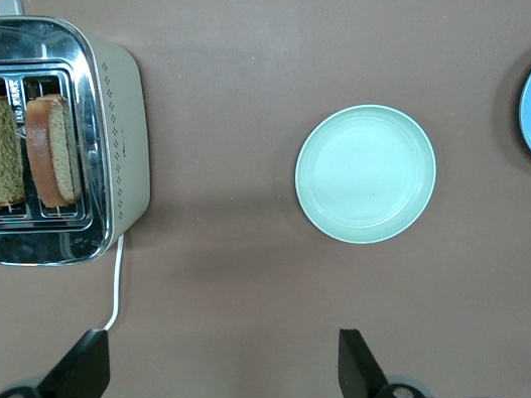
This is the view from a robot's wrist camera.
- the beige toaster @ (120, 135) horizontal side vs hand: left
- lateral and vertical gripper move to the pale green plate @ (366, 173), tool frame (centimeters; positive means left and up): [-18, 5]
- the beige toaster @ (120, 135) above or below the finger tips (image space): above
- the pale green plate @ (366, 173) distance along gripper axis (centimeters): 41
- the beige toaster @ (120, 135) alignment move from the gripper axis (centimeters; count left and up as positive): [13, 10]
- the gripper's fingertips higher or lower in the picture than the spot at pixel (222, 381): higher
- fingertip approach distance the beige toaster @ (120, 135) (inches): 11
